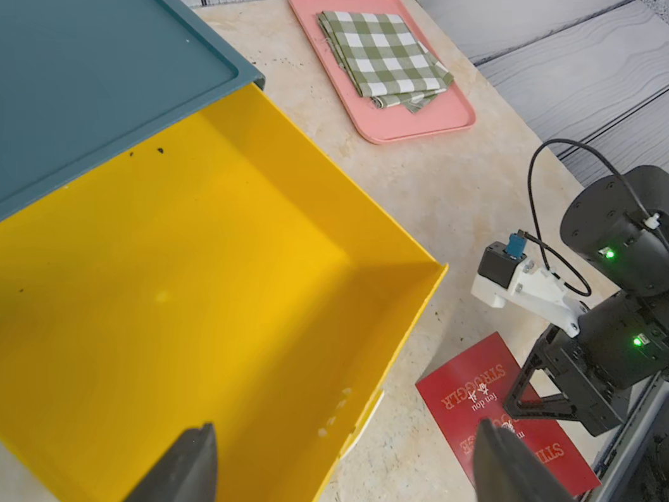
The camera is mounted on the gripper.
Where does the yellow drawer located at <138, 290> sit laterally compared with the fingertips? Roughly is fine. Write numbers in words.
One hundred nine millimetres left.
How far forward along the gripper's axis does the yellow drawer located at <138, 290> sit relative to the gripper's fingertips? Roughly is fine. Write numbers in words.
One hundred twenty-seven millimetres.
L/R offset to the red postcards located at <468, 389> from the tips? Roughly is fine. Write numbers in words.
One hundred twenty-seven millimetres right.
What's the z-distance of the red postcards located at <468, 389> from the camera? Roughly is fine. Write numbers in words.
Four hundred five millimetres.
